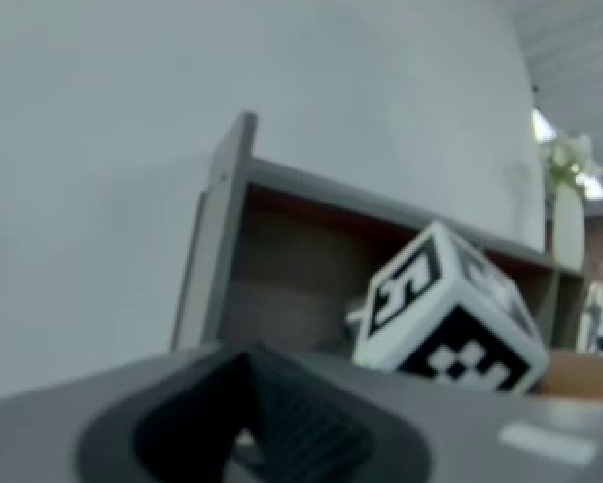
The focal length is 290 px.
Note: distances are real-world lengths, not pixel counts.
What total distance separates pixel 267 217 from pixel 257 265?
6.0cm

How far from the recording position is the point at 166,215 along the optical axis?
0.299 m

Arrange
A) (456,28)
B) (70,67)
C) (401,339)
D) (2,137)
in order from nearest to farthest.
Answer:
(401,339), (2,137), (70,67), (456,28)

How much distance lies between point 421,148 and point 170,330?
0.487 meters

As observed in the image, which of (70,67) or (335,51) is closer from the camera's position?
(70,67)

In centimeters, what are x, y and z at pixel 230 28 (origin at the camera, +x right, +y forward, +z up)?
(-8.8, 33.0, 29.3)

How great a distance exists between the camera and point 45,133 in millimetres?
228

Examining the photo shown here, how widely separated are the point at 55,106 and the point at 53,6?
149 millimetres

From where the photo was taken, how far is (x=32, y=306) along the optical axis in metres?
0.229

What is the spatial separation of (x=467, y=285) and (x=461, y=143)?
1.898 ft

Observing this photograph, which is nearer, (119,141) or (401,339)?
(401,339)

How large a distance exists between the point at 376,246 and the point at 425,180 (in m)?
0.167

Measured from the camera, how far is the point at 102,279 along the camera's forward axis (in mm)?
267

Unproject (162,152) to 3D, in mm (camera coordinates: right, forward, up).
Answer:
(-156, 295, 99)

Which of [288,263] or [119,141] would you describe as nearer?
[119,141]

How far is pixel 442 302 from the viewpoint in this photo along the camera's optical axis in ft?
0.360

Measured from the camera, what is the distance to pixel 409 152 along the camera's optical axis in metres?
0.487

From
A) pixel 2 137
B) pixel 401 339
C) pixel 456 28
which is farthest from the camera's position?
pixel 456 28

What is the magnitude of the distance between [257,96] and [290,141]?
0.074m

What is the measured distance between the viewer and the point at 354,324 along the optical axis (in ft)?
0.577

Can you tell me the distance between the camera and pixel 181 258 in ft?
1.013

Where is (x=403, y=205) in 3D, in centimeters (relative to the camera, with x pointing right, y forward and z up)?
(16.2, 46.2, 5.4)

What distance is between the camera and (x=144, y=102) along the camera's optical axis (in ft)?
0.923
